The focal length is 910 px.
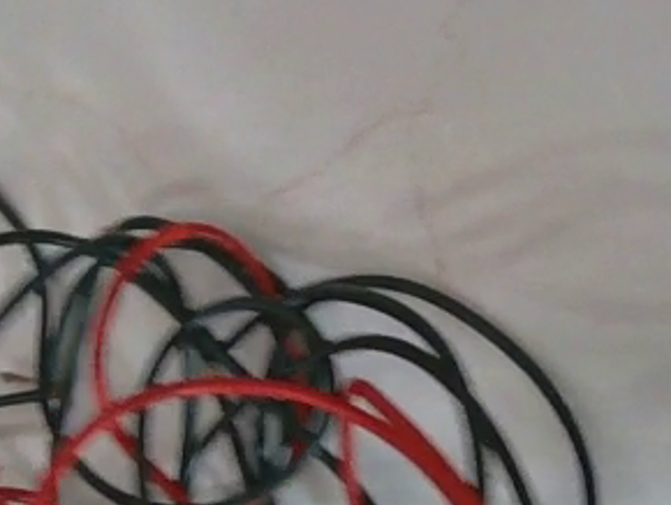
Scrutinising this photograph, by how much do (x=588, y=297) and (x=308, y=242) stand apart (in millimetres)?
65

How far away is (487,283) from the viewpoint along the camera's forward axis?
197 millimetres

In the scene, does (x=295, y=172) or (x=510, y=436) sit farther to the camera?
(x=295, y=172)

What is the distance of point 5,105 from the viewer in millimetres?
247

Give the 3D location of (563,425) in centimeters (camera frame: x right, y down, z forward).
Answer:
(4.8, 3.6, 18.9)

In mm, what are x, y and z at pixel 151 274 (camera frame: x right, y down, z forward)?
(-45, 6, 225)

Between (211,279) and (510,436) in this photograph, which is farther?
(211,279)

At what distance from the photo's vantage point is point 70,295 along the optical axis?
225 mm

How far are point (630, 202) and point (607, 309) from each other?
0.87 inches

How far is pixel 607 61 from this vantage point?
0.19 meters

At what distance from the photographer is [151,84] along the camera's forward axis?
0.23 meters

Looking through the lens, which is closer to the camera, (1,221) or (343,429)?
(343,429)

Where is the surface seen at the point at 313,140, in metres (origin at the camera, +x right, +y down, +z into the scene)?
(-0.005, -0.025, 0.213)

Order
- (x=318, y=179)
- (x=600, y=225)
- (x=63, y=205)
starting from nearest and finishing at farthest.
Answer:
(x=600, y=225), (x=318, y=179), (x=63, y=205)

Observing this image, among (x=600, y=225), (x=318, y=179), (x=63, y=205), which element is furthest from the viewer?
(x=63, y=205)

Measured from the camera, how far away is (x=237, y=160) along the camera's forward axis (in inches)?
8.66

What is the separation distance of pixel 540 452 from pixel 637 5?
9.4cm

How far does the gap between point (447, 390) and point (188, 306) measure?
0.07 meters

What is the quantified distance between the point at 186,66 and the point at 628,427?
0.13 metres

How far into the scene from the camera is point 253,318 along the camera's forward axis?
21.4 centimetres

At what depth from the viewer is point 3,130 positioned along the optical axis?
0.25 metres

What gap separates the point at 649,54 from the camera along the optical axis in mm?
185

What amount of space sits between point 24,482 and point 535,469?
0.454 feet
